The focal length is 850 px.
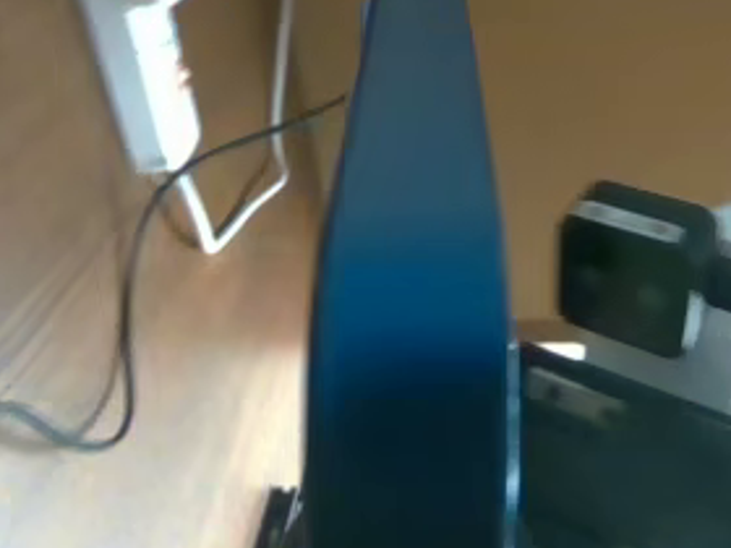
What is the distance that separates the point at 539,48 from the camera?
85.5 centimetres

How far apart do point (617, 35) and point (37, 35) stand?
59.3 cm

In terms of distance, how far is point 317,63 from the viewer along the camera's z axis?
3.004ft

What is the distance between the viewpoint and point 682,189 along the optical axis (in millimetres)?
901

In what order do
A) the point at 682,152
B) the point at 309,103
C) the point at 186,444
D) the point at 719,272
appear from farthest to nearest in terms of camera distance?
the point at 309,103 > the point at 682,152 > the point at 186,444 > the point at 719,272

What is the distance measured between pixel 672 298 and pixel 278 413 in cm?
57.0

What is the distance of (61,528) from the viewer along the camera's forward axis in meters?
0.44

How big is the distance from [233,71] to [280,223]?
0.16m

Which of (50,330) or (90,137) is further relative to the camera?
(90,137)

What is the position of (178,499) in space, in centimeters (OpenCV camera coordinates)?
(-11.8, 14.4, 56.9)

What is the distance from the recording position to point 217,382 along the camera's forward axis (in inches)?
25.29

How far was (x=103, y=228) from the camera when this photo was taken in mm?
487

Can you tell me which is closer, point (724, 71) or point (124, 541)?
point (124, 541)

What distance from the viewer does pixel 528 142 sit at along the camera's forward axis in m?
0.91

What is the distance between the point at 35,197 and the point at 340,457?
1.297 ft

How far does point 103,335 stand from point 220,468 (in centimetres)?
19.5

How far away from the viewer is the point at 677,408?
0.26 meters

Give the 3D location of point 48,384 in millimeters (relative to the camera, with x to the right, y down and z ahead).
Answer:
(-153, 53, 430)

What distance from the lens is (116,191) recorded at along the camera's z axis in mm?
506

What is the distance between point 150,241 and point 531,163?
0.51 meters

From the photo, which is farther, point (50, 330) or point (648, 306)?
point (50, 330)

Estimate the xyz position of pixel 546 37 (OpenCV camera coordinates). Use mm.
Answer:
(188, -244, 847)

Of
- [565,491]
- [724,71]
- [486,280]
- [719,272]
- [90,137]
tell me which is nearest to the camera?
[486,280]
